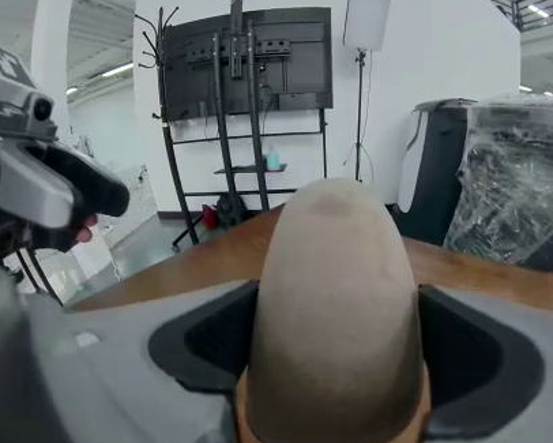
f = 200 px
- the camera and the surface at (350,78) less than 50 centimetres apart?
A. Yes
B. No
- B. No
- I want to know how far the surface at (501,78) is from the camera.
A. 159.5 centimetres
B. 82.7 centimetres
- B. 82.7 centimetres
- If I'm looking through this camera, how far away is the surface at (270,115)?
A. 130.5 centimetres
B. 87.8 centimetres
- A. 130.5 centimetres
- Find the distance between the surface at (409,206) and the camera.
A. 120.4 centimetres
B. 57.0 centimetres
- A. 120.4 centimetres
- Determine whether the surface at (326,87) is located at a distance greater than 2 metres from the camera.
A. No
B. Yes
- A. No
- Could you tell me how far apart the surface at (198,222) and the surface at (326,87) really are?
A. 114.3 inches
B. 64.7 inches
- B. 64.7 inches
